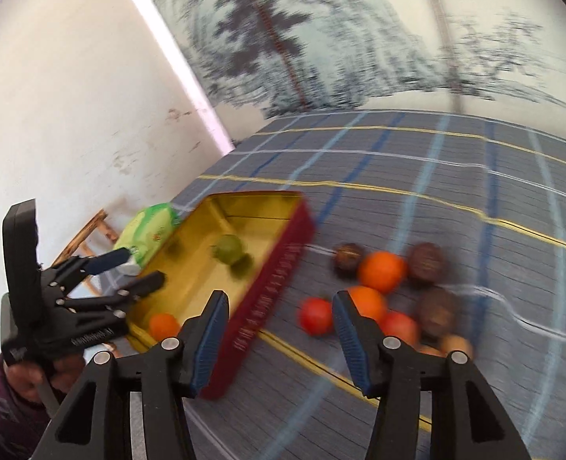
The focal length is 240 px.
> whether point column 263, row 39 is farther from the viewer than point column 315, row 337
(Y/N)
Y
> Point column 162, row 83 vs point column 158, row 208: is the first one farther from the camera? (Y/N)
Y
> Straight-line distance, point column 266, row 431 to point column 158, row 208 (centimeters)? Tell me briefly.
Estimated: 39.5cm.
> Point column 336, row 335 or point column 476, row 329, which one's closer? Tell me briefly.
Point column 476, row 329, it seems.
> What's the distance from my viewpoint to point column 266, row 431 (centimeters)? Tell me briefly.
Looks like 14.3cm.
